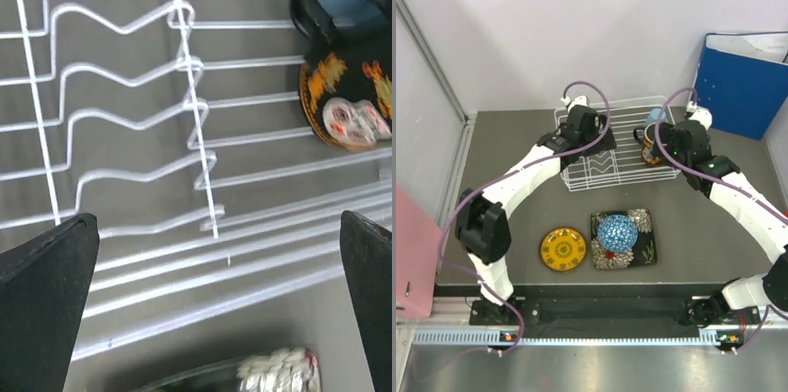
Would the hand remain short of the dark patterned mug @ (379, 88) following a 0.063 meters forward move along its axis? yes
Check whether the dark patterned mug @ (379, 88) lies right of the TCP. yes
